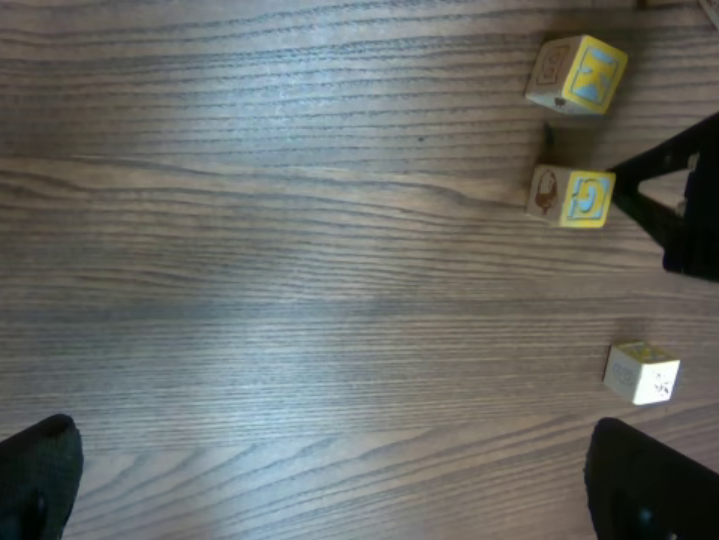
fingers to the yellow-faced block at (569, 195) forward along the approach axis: 176 millimetres
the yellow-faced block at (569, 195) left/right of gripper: right
